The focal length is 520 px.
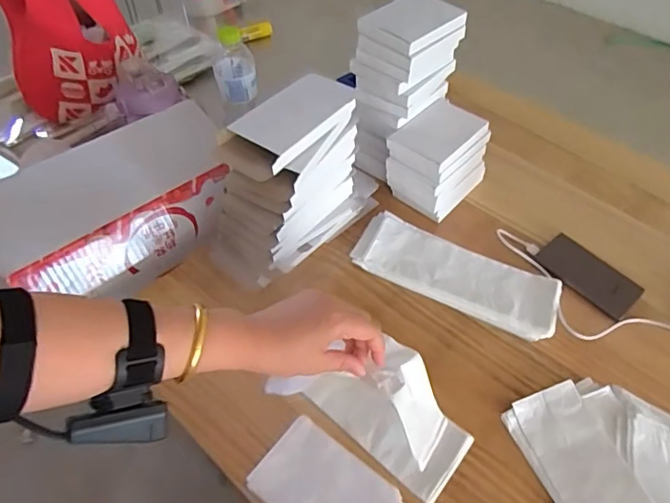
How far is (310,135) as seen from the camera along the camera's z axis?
0.601 m

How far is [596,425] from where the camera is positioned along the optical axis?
0.565m

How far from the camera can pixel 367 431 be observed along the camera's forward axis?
58.2cm

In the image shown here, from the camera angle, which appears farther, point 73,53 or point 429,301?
point 73,53

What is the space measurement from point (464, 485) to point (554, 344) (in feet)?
0.649

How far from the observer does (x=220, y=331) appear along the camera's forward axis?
0.477 m

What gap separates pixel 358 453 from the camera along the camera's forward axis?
1.847ft

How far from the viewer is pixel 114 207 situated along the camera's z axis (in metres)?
0.786

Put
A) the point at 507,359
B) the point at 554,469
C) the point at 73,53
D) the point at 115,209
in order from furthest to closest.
1. the point at 73,53
2. the point at 115,209
3. the point at 507,359
4. the point at 554,469

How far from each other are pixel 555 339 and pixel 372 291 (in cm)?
23.0

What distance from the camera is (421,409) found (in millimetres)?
542

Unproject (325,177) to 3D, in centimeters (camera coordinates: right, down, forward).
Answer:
(-1.0, -9.7, 66.7)

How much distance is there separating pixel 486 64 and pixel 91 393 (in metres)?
1.704

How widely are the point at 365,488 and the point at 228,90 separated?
598 millimetres

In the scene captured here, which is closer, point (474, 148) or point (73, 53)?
point (474, 148)

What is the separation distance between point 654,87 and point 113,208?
182.4 centimetres

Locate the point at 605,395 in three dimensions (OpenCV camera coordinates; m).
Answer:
(0.302, 0.158, 0.585)

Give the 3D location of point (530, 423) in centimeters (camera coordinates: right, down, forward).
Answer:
(21.2, 18.1, 57.4)

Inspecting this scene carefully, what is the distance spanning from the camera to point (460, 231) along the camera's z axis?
74.5cm

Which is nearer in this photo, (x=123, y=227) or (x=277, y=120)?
(x=277, y=120)

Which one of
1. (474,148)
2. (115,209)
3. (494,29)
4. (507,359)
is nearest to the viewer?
(507,359)

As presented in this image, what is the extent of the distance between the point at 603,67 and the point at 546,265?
1493mm

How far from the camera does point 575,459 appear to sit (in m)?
0.546
